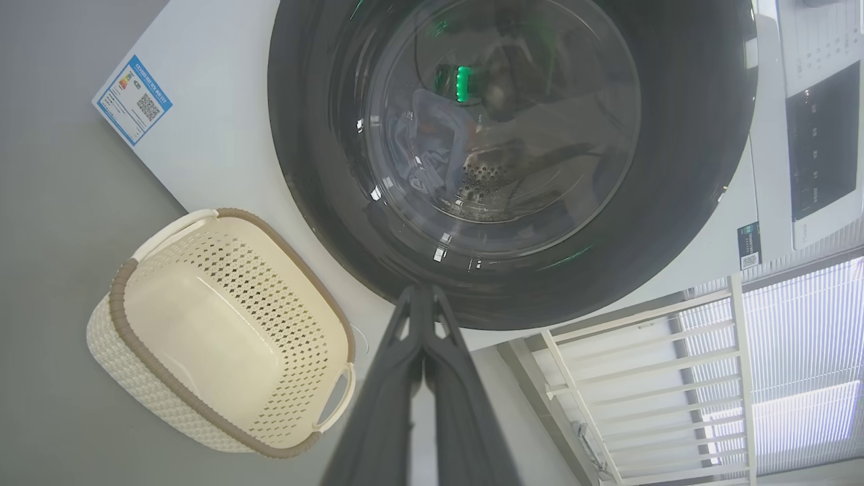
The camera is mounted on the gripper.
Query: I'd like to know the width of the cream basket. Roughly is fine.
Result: 29 centimeters
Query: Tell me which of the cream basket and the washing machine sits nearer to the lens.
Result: the washing machine
